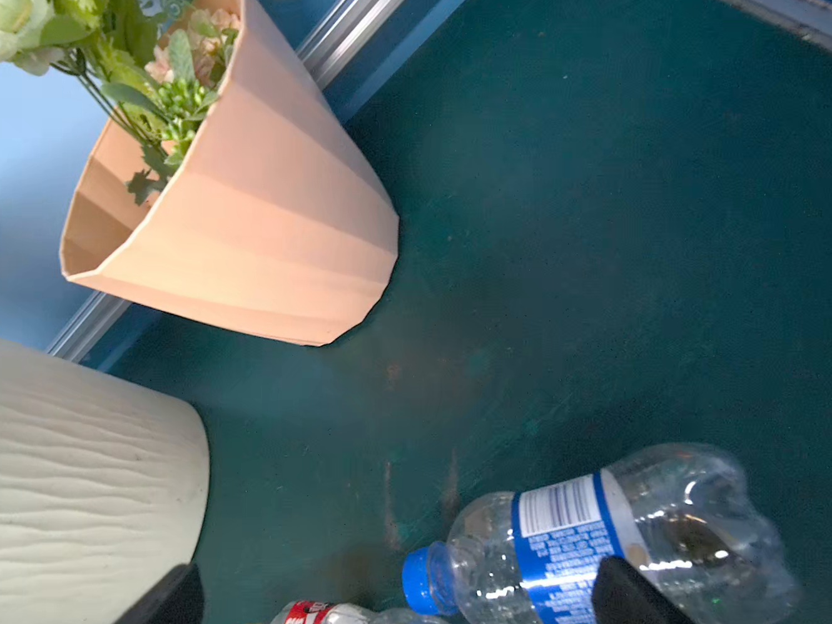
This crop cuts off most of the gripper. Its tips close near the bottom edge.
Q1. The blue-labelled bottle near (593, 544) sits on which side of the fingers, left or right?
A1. right

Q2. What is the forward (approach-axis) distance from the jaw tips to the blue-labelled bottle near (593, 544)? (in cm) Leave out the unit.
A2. 4.9

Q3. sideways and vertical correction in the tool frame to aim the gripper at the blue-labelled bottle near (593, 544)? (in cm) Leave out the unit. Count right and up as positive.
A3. 8.2, -5.0

